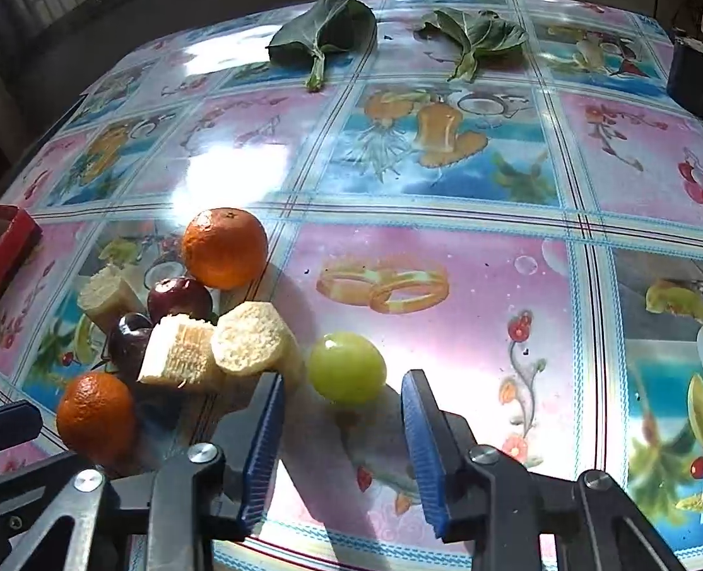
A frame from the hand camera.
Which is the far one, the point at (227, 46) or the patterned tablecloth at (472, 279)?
the point at (227, 46)
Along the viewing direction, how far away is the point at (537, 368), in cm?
Around 12.5 cm.
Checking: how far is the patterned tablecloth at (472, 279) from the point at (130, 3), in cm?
They're about 160.8 cm apart.
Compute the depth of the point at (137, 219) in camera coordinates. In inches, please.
8.5 in, roughly.
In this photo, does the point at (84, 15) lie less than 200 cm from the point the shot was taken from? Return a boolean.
True
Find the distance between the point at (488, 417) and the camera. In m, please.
0.119 m, roughly.
